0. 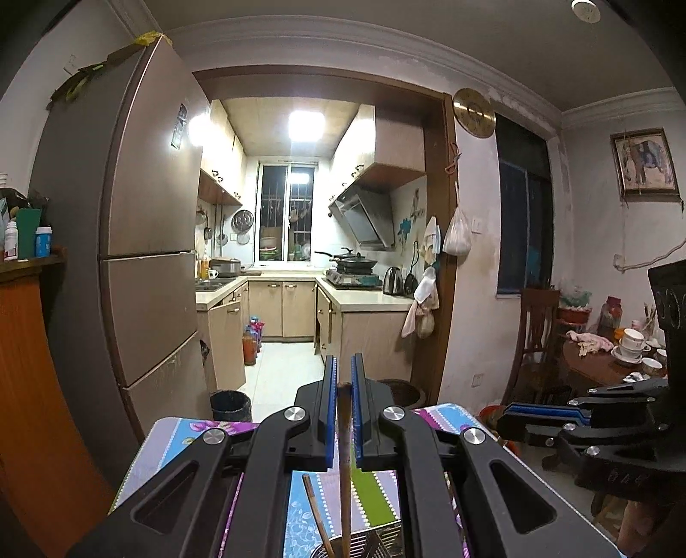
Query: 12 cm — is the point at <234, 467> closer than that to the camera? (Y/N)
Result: Y
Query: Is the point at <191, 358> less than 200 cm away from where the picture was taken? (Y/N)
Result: Y
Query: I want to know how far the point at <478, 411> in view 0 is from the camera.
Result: Around 161 cm
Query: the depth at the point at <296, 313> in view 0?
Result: Around 299 cm
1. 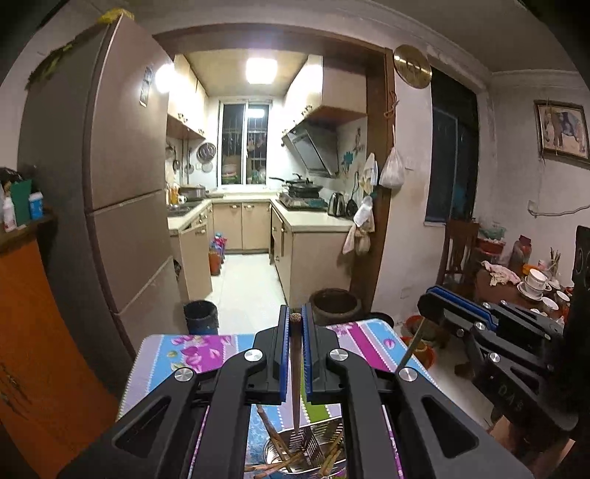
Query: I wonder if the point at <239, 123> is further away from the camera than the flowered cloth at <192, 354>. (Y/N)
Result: Y
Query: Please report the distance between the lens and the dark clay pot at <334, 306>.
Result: Around 173 cm
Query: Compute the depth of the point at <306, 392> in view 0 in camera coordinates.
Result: Around 10 cm
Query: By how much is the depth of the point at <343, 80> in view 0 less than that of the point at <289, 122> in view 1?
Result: 125 cm
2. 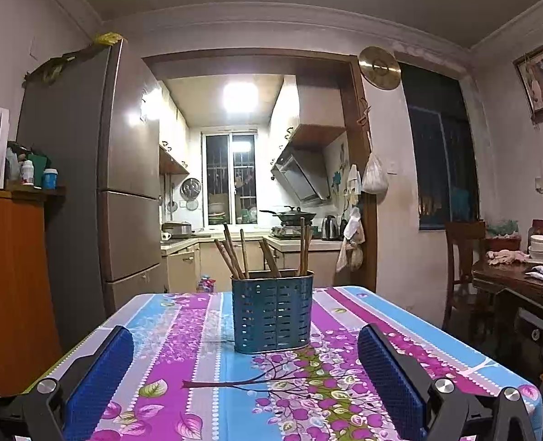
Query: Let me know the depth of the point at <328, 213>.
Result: Around 257 cm
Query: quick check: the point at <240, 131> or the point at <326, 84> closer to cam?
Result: The point at <326, 84>
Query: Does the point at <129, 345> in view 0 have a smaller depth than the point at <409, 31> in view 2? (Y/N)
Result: Y
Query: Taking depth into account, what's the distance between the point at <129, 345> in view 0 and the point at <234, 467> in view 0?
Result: Around 73 cm
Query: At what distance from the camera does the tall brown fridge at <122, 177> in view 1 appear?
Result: Around 58 cm
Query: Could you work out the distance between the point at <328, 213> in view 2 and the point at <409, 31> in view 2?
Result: Around 186 cm
